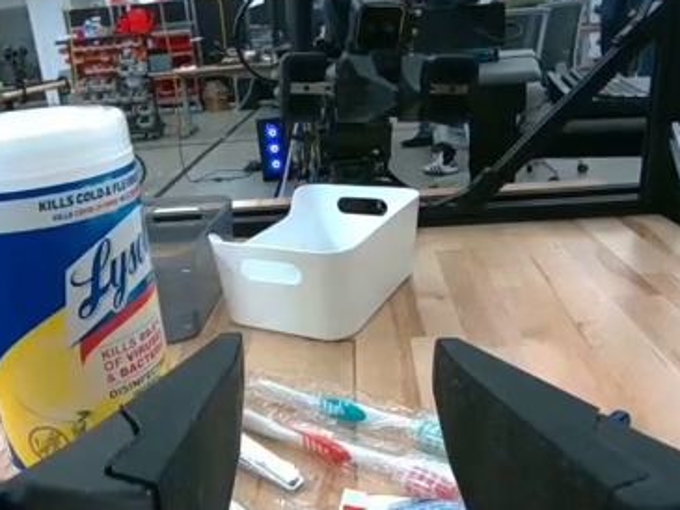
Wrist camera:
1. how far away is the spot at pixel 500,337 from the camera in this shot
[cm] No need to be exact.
approx. 45 centimetres
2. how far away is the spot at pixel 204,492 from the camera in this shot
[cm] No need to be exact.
approx. 8 centimetres
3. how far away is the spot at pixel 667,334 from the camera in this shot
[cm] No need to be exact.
approx. 44 centimetres
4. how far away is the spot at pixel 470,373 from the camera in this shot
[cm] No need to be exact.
approx. 9 centimetres
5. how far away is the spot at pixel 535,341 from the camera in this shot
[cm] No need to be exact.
approx. 44 centimetres
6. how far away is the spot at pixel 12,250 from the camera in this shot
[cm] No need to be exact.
approx. 25 centimetres
